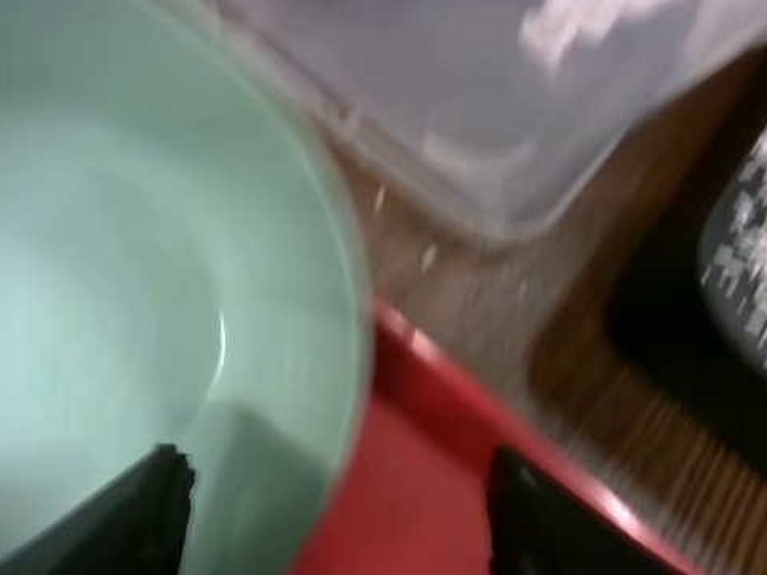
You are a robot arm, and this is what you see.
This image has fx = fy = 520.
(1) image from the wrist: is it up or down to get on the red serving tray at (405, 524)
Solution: down
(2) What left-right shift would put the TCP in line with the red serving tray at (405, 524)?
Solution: right: 0.018m
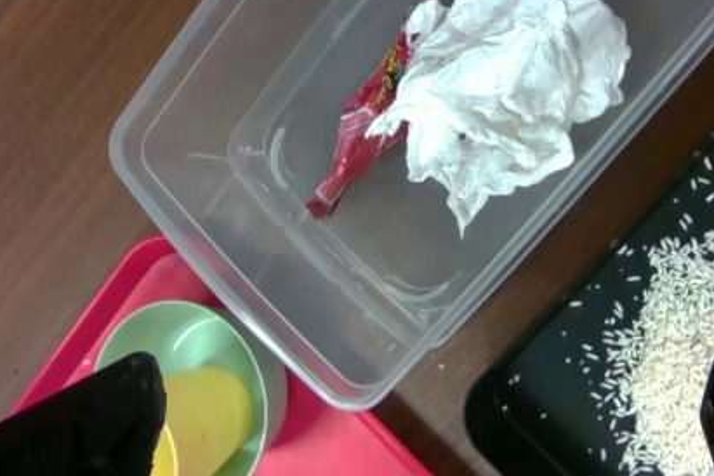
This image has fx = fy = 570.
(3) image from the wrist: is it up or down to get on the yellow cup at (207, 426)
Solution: down
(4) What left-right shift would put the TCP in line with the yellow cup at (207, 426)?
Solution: left: 0.120m
